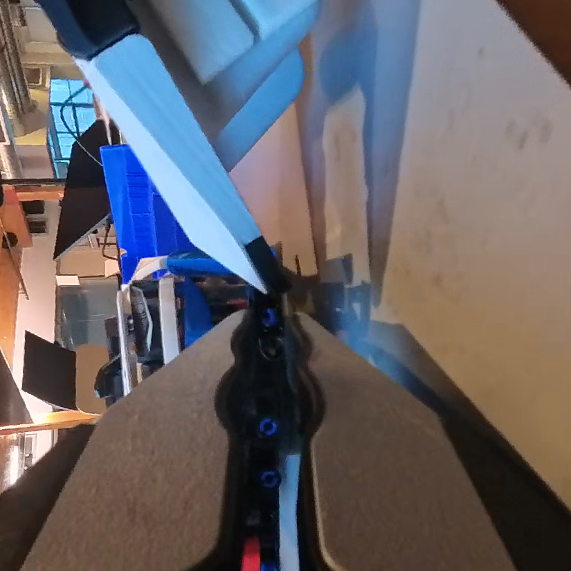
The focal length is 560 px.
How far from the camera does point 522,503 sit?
0.252ft

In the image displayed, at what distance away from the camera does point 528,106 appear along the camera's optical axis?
0.089 m

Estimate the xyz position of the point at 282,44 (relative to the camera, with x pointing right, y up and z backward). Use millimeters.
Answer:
(-1, 54, -140)

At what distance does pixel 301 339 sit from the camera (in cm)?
11.8

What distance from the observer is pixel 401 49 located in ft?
0.430

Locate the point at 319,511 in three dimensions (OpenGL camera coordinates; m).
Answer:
(0.005, -0.032, -0.075)

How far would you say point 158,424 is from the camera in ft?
0.299

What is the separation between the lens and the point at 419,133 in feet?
0.403

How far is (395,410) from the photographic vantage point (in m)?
0.096

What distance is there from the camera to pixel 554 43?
0.087 meters

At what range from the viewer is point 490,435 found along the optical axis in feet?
0.319

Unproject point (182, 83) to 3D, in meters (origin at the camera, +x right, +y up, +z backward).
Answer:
(-0.024, 0.044, -0.136)
